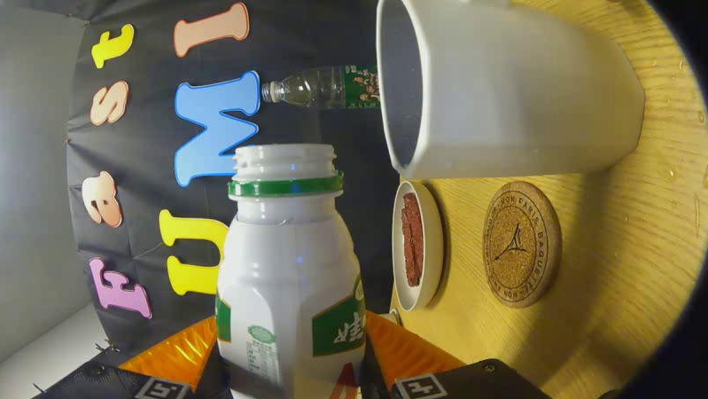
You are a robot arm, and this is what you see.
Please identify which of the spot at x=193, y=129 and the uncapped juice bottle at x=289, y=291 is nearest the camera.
Between the uncapped juice bottle at x=289, y=291 and the spot at x=193, y=129, the nearer to the camera turns out to be the uncapped juice bottle at x=289, y=291.

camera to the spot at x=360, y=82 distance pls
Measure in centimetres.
Measured from the camera, the spot at x=360, y=82 is 29.6 centimetres away.

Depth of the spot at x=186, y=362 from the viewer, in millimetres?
Looking through the camera, the spot at x=186, y=362 is about 74 millimetres away.

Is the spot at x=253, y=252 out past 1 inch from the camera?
Yes.

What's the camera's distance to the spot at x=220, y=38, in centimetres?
The depth of the spot at x=220, y=38 is 66.1 centimetres.

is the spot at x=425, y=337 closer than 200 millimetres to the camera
No.

